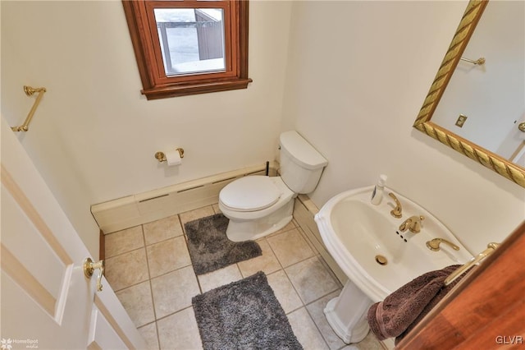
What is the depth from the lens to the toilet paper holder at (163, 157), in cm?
189.7
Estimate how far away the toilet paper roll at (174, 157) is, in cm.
189.2
